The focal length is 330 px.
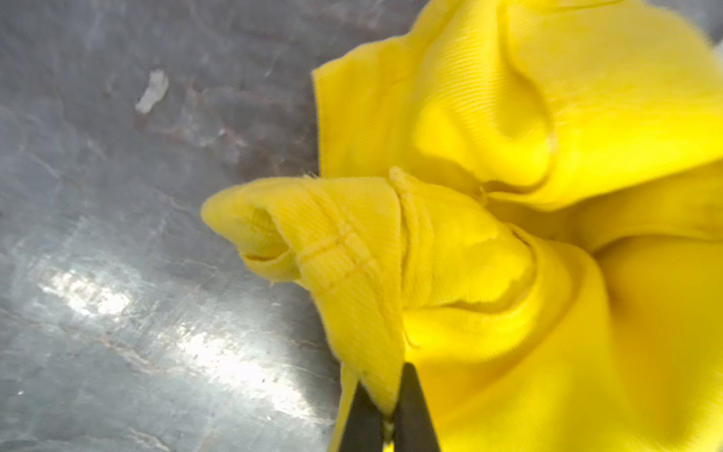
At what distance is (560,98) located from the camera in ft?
0.316

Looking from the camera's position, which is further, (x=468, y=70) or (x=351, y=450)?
(x=468, y=70)

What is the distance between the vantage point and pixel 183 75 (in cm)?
12.1

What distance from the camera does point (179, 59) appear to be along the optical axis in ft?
0.392

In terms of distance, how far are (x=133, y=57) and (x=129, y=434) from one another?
0.136 meters

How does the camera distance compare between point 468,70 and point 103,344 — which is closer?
point 468,70

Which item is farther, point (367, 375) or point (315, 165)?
point (315, 165)

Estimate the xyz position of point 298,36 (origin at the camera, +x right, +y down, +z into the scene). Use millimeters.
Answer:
(-26, -74, 132)

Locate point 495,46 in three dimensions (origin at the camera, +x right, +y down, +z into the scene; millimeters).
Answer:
(45, -56, 104)

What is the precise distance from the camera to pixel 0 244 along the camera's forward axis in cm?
11.4

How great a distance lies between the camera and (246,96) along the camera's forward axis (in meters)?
0.130

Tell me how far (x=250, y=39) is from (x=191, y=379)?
133 millimetres

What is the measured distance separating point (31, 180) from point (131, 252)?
0.036 m

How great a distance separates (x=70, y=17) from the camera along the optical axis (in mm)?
107

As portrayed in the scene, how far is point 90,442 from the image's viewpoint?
0.138 m

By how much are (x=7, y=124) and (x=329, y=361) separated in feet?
0.485

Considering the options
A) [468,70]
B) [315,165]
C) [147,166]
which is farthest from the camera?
[315,165]

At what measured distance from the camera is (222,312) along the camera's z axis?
5.72 inches

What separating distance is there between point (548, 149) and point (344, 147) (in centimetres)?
7.7

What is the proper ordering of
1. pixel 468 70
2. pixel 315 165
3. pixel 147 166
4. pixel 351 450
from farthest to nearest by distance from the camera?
pixel 315 165 > pixel 147 166 > pixel 468 70 > pixel 351 450

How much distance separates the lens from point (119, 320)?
0.132 meters

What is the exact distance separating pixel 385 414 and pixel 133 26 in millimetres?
139

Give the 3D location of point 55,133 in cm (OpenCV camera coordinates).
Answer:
(-10.1, -2.9, 11.2)
